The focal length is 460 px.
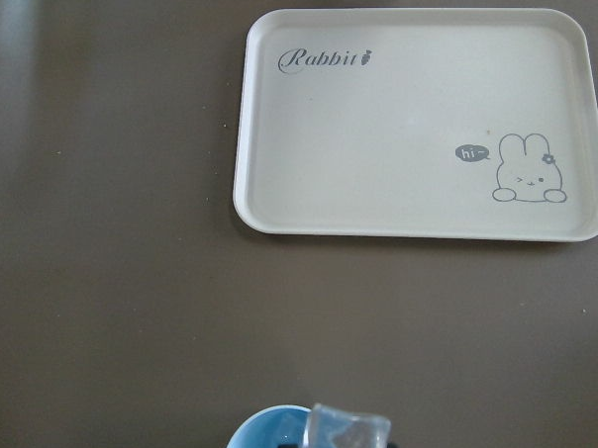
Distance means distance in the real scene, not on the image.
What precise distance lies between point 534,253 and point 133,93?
1.251ft

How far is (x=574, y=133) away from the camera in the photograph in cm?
39.4

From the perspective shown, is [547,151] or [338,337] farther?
[547,151]

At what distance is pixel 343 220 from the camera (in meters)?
0.386

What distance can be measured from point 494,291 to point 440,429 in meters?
0.114

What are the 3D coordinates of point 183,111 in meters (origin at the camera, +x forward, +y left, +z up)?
(0.422, 0.107, 0.104)

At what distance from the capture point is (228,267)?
14.96 inches

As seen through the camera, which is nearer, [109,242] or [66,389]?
[66,389]

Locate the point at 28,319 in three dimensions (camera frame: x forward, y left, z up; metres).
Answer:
(0.376, 0.223, -0.079)

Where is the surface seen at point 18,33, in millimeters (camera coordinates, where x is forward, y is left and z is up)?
(457, 283, 193)

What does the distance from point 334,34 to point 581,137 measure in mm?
238

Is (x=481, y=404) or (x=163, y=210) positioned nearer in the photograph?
(x=481, y=404)

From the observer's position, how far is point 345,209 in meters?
0.388

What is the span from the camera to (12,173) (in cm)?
41.4

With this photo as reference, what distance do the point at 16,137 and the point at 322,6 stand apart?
315 mm

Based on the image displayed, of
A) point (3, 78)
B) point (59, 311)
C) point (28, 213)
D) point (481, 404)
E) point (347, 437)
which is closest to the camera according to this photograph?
point (347, 437)

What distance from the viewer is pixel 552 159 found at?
15.32 inches

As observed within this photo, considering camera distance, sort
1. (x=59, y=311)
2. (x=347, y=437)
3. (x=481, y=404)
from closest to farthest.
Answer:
(x=347, y=437) < (x=481, y=404) < (x=59, y=311)

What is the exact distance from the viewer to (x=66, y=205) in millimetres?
403

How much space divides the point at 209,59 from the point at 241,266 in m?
0.204

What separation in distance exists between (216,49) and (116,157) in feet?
0.459

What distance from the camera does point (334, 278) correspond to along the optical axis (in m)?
0.373

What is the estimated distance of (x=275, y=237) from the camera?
385 mm
